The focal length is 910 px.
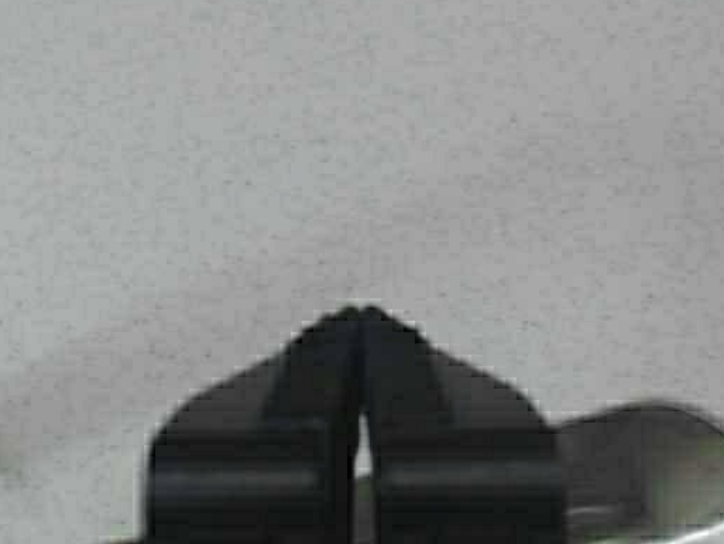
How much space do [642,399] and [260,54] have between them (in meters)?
0.262

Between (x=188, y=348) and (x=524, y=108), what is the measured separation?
20.2cm

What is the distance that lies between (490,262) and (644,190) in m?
0.083

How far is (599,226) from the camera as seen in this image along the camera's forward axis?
423 mm

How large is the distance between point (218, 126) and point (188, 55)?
0.162 ft

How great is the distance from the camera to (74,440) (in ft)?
1.314

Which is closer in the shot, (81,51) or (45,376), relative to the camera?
(45,376)

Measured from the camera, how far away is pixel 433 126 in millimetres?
456

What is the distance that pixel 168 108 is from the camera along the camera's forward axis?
1.557 feet

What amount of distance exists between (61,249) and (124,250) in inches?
1.24

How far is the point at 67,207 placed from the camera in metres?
0.454

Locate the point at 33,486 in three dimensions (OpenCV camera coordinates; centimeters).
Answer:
(-14.0, 9.2, 39.3)

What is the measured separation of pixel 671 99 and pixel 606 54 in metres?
0.041

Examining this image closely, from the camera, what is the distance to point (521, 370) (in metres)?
0.396

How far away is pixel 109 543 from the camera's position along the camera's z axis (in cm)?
37.9

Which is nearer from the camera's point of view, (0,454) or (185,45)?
(0,454)

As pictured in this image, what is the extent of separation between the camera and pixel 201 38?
0.492 metres

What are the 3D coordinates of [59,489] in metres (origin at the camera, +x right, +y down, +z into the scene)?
(-0.128, 0.093, 0.391)

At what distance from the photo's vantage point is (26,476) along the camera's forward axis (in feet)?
1.296

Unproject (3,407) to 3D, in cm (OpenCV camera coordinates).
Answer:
(-15.9, 6.0, 41.0)
